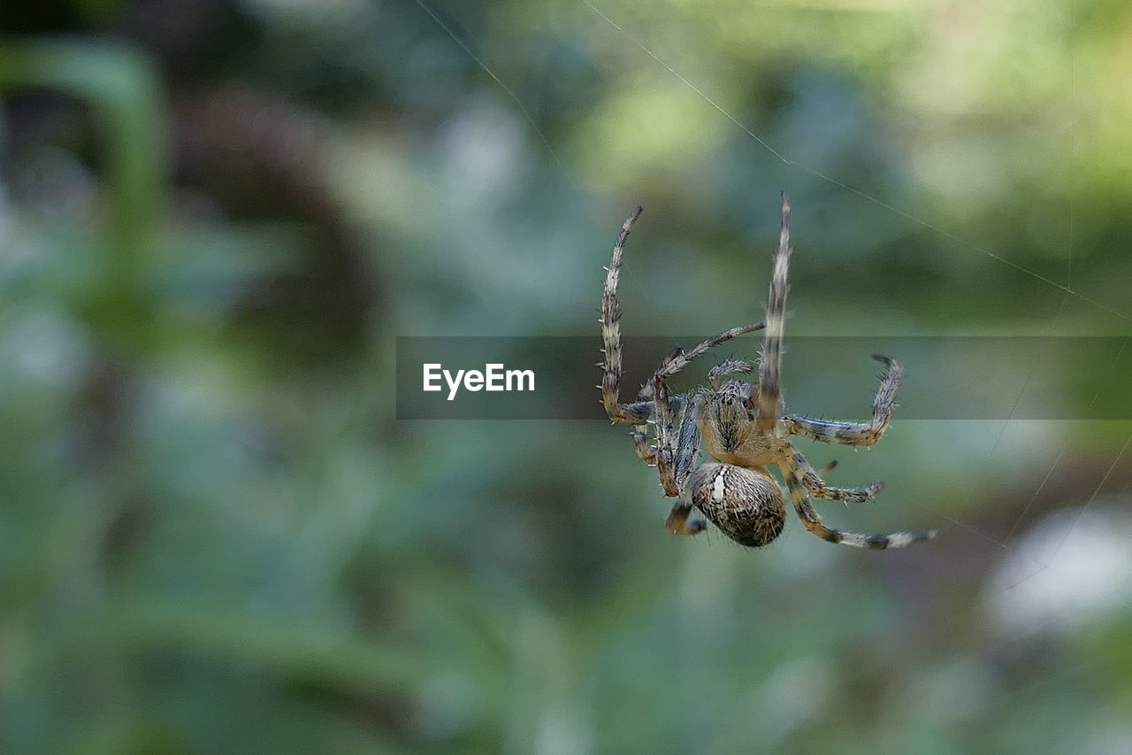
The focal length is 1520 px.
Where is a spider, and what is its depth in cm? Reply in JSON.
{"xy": [737, 427], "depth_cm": 11.7}
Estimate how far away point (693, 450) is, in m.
0.12
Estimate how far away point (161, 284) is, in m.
0.17
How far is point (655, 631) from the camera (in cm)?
15.2
